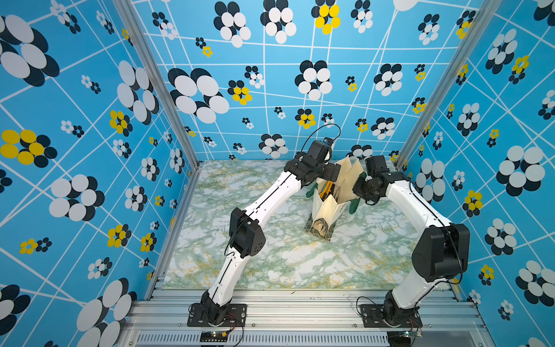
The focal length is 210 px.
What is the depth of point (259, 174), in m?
1.182
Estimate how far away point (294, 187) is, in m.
0.614
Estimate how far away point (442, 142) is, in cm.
94.4
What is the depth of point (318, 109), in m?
1.015
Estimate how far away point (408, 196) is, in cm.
56.8
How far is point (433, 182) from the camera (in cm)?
99.4
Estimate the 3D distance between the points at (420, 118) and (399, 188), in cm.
63.4
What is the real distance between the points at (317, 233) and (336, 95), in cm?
62.1
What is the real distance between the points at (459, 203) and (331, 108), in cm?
66.3
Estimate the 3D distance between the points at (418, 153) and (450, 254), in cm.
75.0
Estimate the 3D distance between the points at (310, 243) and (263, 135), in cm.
59.6
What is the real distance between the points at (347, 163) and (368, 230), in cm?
31.8
